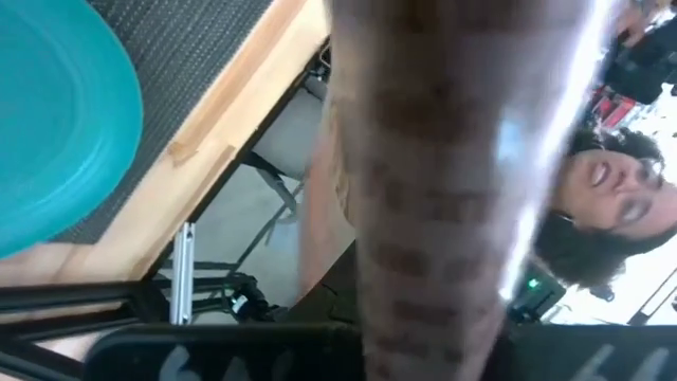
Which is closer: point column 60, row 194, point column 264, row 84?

Point column 60, row 194

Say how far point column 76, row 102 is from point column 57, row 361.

Around 238 millimeters

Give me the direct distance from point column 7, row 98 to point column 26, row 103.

Around 10 millimeters

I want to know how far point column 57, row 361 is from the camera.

Around 315 millimeters

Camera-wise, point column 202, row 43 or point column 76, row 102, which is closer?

Point column 76, row 102

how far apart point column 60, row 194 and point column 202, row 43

Around 189 millimeters

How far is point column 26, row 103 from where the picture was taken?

Around 257 millimeters

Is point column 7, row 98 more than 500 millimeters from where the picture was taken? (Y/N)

N

